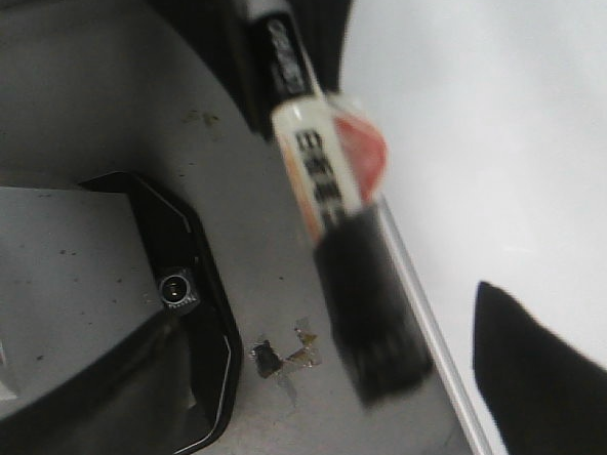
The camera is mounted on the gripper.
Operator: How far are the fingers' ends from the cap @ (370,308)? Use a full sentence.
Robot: The cap @ (370,308) lies roughly 0.7 in from the fingertips.
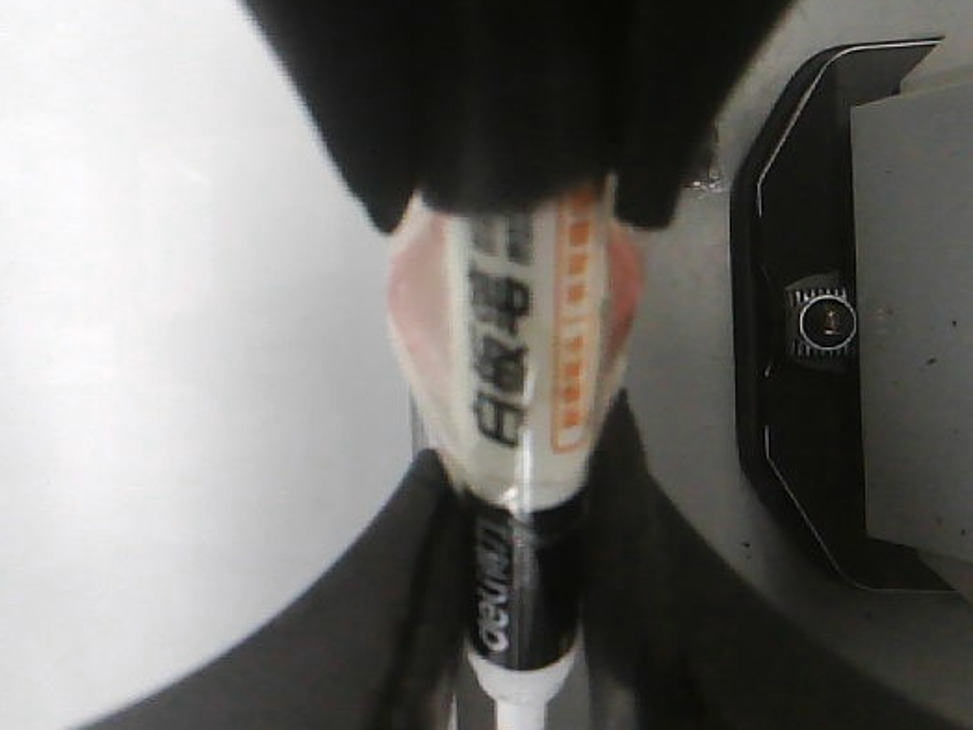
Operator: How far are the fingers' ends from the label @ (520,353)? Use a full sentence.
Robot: The label @ (520,353) lies roughly 1.5 in from the fingertips.
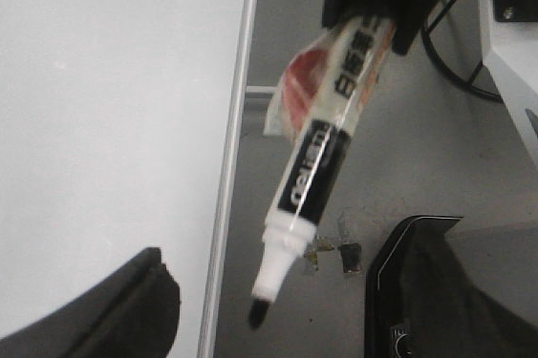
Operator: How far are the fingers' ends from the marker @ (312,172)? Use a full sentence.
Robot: The marker @ (312,172) lies roughly 1.7 in from the fingertips.
